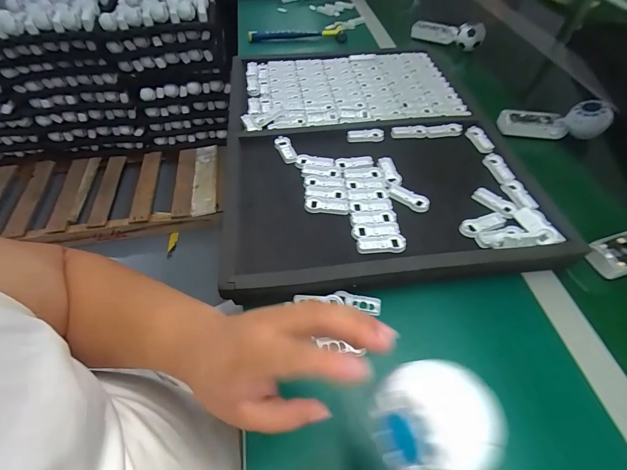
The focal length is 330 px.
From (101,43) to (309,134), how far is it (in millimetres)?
1177

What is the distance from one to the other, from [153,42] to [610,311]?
153.6cm

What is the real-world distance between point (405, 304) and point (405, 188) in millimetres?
156

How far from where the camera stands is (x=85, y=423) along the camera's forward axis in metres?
0.231

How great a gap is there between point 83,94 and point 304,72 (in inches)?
45.33

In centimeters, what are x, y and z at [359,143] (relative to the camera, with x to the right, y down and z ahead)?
(7.3, -14.5, 52.6)

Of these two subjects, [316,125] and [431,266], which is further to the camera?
[316,125]

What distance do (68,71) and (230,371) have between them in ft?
5.091

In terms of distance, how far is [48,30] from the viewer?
3.900 ft

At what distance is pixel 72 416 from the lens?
0.734 feet

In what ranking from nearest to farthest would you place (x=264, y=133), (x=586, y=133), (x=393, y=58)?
(x=264, y=133) → (x=586, y=133) → (x=393, y=58)

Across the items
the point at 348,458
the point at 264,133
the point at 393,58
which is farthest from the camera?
the point at 393,58

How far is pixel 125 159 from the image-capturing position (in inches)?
59.62

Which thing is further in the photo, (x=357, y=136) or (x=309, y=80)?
(x=309, y=80)

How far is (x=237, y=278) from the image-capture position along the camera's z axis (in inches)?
14.24

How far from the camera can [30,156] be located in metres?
1.433

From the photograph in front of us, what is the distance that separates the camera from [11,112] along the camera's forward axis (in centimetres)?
131.2

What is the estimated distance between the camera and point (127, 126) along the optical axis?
56.36 inches

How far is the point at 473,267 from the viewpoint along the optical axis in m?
0.375

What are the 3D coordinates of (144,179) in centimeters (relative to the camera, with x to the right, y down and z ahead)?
(-77.1, -25.1, 151.3)

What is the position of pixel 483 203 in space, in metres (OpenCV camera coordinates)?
(0.226, -0.041, 0.440)

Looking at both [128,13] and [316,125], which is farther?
[128,13]

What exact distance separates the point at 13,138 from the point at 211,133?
2.589ft
